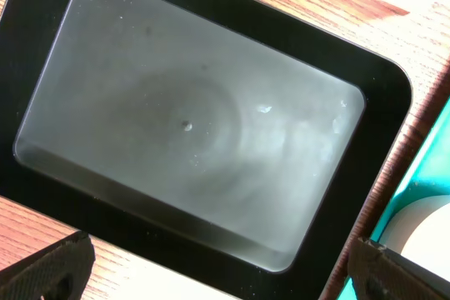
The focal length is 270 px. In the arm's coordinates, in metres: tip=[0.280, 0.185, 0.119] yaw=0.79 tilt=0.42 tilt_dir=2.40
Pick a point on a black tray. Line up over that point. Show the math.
Black tray: pixel (188, 125)
Where the gripper would land: (222, 186)
Offset right in the image ≈ -0.029 m
Offset up in the image ≈ 0.049 m
Image right, in the arm's axes = (cos(yaw), sin(yaw)) = (cos(0.79), sin(0.79)) = (0.704, 0.710)
Image up, in the arm's axes = (-sin(yaw), cos(yaw)) = (-0.710, 0.704)
Move = offset right × image right + offset up × image up = -0.029 × (0.704, 0.710) + 0.049 × (-0.710, 0.704) = (-0.055, 0.014) m
New position = tip + move = (0.280, 0.185) + (-0.055, 0.014) = (0.225, 0.199) m
Length of the move = √((-0.055)² + 0.014²) = 0.057 m
Lined up before the move (within 0.02 m)? 0.057 ≥ 0.02, so no
